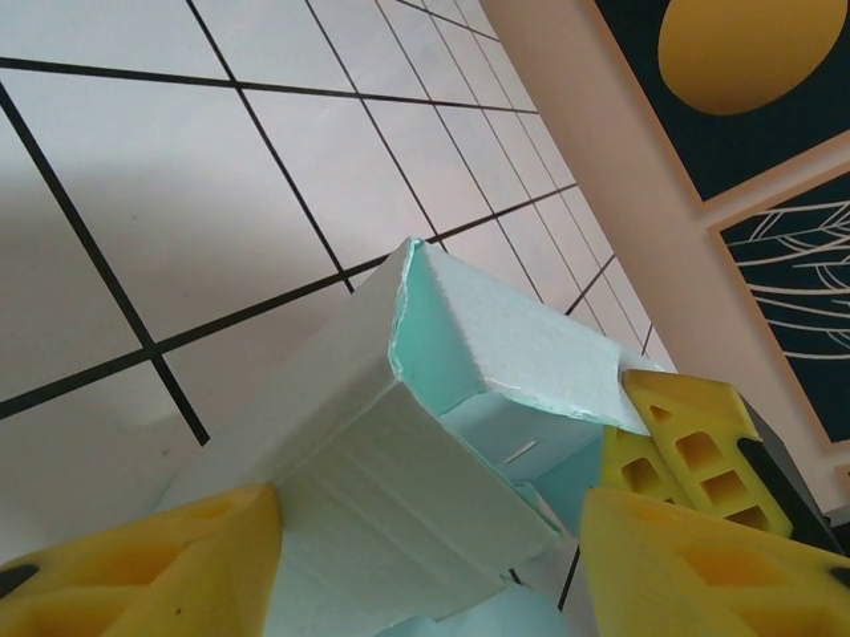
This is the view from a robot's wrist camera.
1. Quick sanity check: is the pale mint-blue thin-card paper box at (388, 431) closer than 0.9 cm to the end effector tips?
no
